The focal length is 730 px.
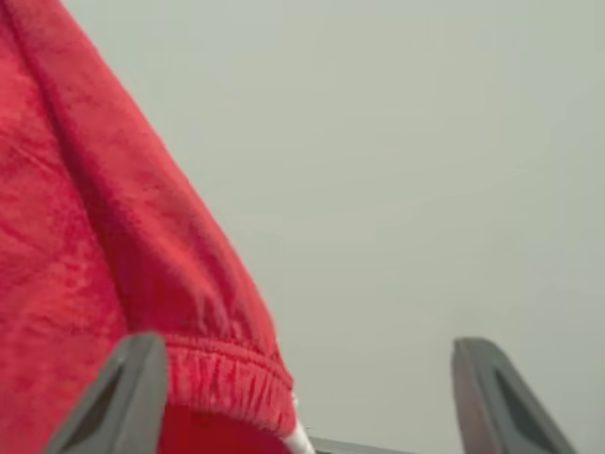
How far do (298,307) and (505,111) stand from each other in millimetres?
344

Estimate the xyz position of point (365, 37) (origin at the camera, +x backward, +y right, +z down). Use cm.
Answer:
(-83.2, 7.1, -20.3)

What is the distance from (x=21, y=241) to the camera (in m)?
0.154

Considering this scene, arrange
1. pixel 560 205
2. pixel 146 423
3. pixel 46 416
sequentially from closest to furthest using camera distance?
pixel 146 423, pixel 46 416, pixel 560 205

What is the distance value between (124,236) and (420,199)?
2.333ft

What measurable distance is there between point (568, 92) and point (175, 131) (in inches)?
18.03

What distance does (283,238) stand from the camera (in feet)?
3.015

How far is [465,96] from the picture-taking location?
0.814 m

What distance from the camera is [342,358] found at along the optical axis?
3.072ft

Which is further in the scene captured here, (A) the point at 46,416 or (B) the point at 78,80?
(B) the point at 78,80

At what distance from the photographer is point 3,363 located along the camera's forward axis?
0.470 ft

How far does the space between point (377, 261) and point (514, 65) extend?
0.264m

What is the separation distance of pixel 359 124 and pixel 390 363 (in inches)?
11.85

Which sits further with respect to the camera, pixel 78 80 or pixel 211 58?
pixel 211 58

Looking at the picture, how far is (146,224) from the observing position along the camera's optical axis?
16.4 centimetres

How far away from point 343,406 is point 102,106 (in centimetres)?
83.5

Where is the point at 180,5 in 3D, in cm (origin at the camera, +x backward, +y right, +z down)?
(-88.7, -14.2, -25.4)

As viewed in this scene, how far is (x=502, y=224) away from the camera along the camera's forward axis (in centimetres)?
83.4

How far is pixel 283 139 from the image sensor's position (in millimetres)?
887

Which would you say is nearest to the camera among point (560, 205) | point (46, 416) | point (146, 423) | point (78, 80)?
point (146, 423)

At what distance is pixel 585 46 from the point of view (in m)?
0.769

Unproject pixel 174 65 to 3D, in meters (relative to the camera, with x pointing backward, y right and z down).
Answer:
(-0.907, -0.153, -0.191)
